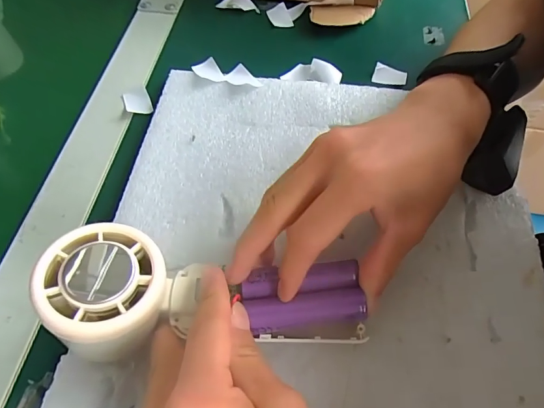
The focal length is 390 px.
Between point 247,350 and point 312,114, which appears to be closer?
point 247,350

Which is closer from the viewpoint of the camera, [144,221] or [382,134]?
[382,134]

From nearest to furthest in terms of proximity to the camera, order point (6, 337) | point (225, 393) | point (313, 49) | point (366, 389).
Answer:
point (225, 393) < point (366, 389) < point (6, 337) < point (313, 49)

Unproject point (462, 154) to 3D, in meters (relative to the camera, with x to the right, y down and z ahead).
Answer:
(0.106, -0.027, 0.212)

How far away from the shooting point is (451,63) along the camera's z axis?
24.2 centimetres

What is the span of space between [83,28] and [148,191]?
36.08 inches

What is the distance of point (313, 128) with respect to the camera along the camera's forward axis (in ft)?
1.007

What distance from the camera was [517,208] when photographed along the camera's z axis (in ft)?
0.859

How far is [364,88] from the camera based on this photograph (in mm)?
327

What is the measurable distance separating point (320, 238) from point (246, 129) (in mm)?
151

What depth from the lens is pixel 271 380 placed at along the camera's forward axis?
168 millimetres

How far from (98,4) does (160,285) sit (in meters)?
0.959

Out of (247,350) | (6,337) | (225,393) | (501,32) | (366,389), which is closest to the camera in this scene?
(225,393)

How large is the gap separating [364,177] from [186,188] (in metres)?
0.147

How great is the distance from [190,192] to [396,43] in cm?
25.6

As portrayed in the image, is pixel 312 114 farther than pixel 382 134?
Yes

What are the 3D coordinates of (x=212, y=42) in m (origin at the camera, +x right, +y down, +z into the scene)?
(-0.060, -0.164, 0.406)

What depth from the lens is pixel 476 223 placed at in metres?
0.258

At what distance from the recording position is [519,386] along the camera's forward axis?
206 millimetres

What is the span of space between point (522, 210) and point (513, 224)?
1.4cm

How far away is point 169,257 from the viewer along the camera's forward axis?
253mm

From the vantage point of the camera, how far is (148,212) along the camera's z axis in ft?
0.892

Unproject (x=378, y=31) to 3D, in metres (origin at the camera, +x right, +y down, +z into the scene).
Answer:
(0.107, -0.173, 0.388)
